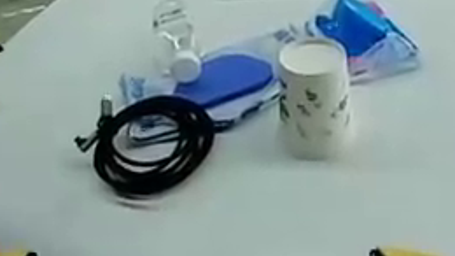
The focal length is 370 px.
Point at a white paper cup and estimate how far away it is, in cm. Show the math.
Position in the image: (317, 121)
Edges: (313, 39), (316, 158)
Apparent span = sqrt((316 - 313)^2 + (158 - 39)^2) = 119 px
Physical span: about 9.6 cm
Depth = focal length * physical span / apparent span = 370 * 9.6 / 119 = 29.8 cm
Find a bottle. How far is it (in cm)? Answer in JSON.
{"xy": [172, 27], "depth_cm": 43.3}
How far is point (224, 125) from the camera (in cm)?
34.6
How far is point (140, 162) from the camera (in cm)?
32.3
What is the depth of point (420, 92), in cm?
31.6
